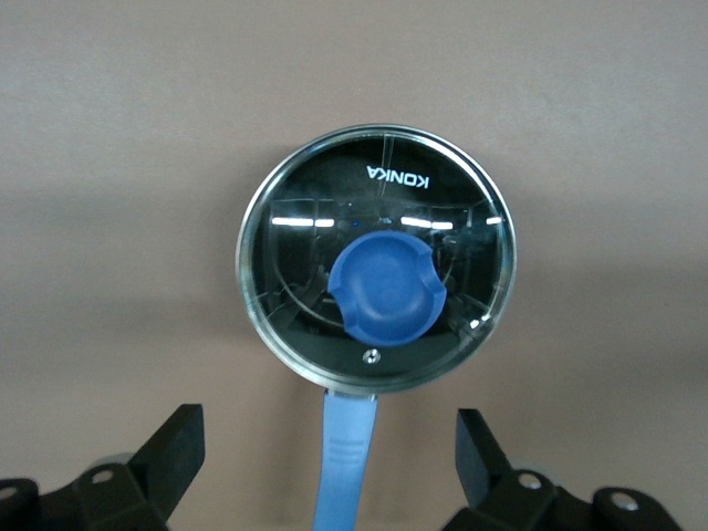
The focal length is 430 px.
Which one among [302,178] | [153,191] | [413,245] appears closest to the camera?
[413,245]

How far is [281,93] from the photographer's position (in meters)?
0.32

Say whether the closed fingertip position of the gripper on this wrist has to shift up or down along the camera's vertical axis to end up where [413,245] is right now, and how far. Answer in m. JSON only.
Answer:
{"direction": "up", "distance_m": 0.075}

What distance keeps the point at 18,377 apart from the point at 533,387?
0.45 m

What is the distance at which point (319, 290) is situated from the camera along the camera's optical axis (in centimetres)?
25.5

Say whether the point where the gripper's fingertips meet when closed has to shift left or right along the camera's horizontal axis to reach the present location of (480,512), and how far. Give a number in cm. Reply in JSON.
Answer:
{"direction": "right", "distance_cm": 3.5}

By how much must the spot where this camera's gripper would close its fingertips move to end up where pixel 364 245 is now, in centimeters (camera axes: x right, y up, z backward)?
(1.4, 7.5, -5.0)

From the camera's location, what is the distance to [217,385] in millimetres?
372

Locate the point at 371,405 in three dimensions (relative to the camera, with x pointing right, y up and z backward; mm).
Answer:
(10, -95, -300)

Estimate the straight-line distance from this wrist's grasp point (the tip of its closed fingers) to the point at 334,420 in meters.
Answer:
0.14

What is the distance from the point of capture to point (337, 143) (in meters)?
0.24

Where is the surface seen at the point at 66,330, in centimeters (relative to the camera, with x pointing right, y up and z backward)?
(-24.1, -5.0, -35.2)

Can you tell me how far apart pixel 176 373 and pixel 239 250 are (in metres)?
0.17

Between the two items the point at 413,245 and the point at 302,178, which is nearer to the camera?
the point at 413,245

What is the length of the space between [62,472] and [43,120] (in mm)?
306

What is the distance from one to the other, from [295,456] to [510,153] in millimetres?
322

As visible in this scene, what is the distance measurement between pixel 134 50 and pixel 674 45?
15.66 inches

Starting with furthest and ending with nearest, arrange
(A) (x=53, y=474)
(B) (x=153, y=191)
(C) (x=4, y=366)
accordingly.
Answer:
(A) (x=53, y=474)
(C) (x=4, y=366)
(B) (x=153, y=191)

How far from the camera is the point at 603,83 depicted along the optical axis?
12.77 inches

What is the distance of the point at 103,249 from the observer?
1.107 ft

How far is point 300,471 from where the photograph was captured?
1.305 feet

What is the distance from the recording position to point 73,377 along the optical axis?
36.3 centimetres

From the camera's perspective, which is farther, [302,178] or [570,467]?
[570,467]

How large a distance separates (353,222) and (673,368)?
34.6 centimetres

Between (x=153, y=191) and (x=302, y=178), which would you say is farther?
(x=153, y=191)

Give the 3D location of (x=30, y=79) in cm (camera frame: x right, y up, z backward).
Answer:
(-23.4, 13.7, -30.4)

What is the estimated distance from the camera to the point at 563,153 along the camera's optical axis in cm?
33.6
